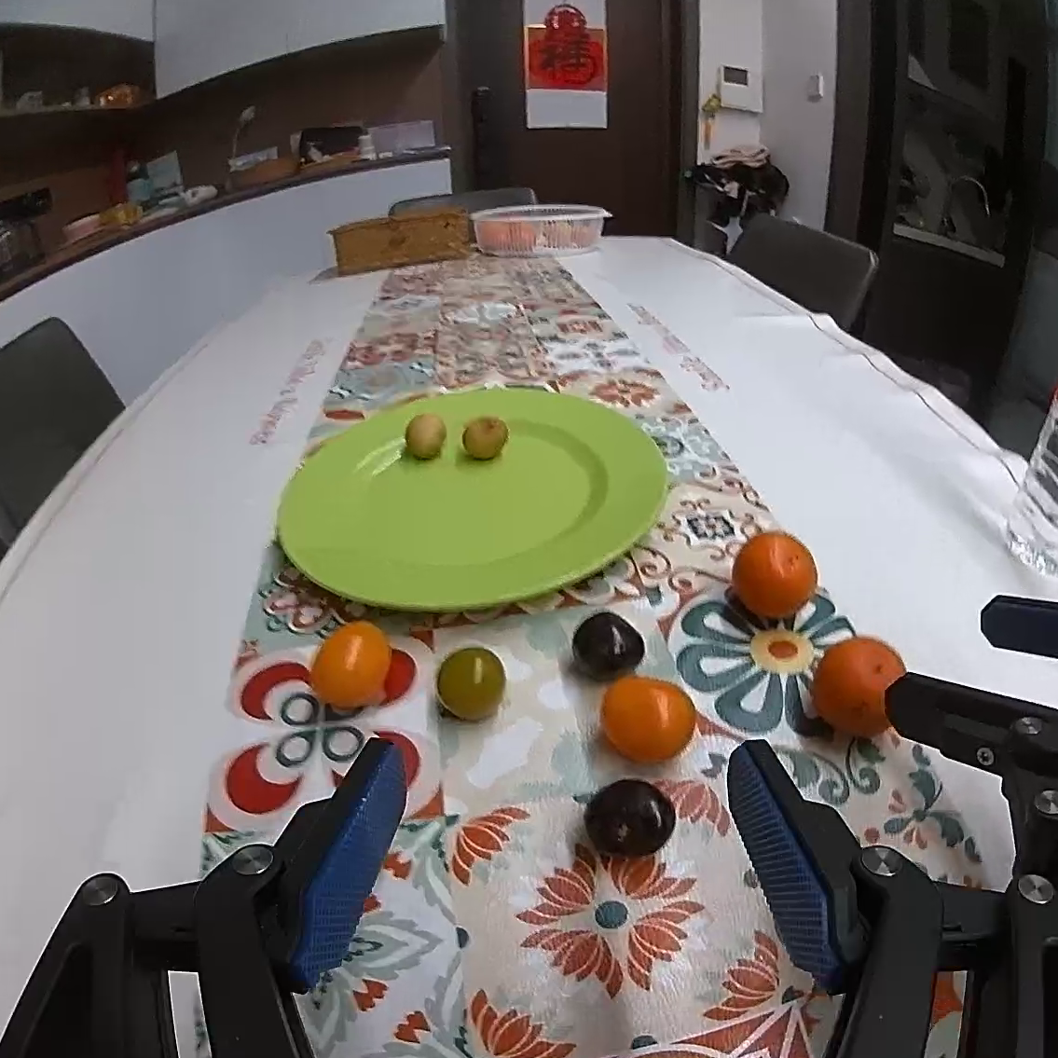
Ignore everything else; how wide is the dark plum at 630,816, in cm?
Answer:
roughly 2.9 cm
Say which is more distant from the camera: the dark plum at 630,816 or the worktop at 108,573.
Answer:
Probably the worktop.
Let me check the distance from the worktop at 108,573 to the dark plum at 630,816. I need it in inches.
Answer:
Around 13.9 in, point to point.
